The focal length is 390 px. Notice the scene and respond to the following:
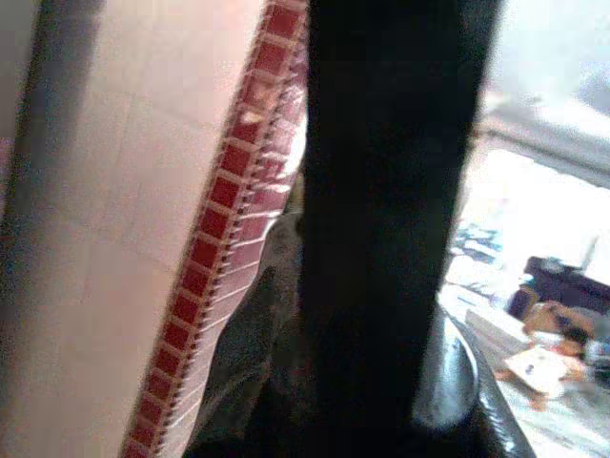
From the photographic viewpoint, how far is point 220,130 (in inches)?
20.12

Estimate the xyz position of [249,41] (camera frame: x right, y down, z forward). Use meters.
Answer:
(-0.073, -0.235, 0.484)

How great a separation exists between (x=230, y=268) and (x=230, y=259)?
0.050 ft

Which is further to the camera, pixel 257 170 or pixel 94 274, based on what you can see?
pixel 94 274

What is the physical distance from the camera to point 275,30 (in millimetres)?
467

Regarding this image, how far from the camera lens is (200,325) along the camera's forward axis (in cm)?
56.0

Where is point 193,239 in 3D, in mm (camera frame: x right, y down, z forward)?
(-158, 15, 541)

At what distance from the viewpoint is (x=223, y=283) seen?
53.9cm

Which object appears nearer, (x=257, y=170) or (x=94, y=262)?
(x=257, y=170)

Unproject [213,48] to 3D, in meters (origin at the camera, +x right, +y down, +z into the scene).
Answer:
(-0.123, -0.235, 0.502)

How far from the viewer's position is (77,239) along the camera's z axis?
63.2cm

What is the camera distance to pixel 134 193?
1.902ft

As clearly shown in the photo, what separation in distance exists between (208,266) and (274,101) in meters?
0.24

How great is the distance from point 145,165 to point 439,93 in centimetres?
58.3

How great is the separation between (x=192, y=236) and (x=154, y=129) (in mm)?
163

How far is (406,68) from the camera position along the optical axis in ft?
0.16

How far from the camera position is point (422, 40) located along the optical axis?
0.05m

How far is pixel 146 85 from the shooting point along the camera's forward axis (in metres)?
0.55

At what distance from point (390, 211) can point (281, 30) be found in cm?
47.8

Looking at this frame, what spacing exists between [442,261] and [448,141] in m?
0.02
